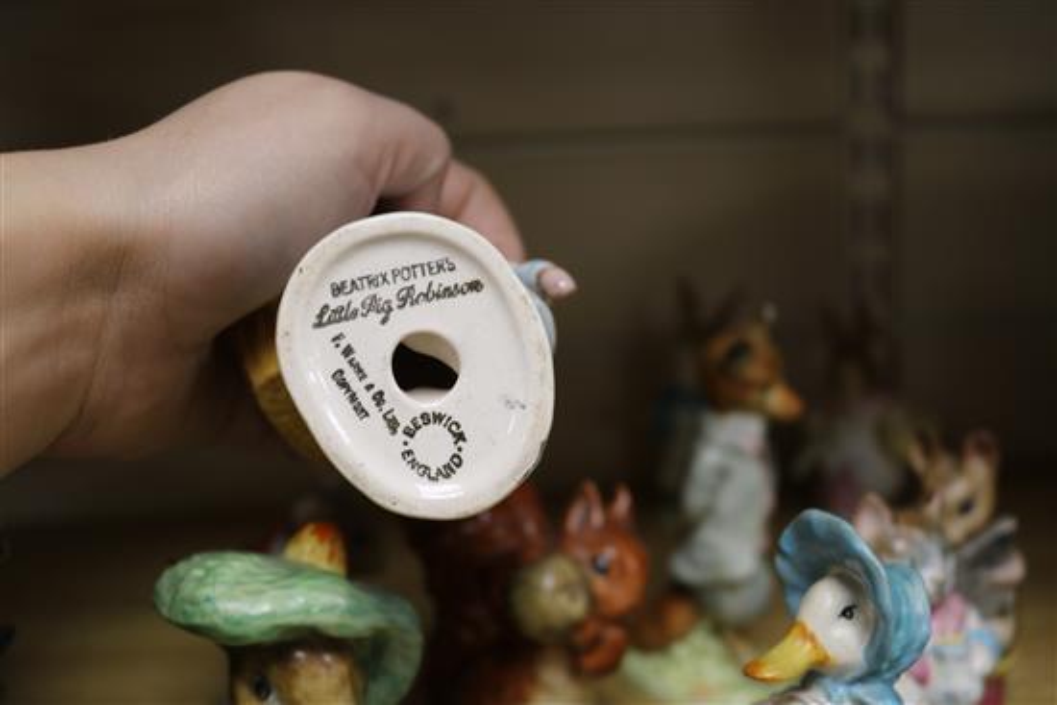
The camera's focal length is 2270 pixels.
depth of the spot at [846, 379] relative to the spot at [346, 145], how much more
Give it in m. 0.13 m
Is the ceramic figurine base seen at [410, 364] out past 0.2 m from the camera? yes
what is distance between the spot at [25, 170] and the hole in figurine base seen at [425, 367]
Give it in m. 0.08 m
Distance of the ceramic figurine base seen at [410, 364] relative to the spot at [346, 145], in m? 0.06 m
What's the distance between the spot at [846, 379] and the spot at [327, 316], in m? 0.22 m
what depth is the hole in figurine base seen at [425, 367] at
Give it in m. 0.40 m
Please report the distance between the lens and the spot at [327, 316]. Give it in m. 0.39 m
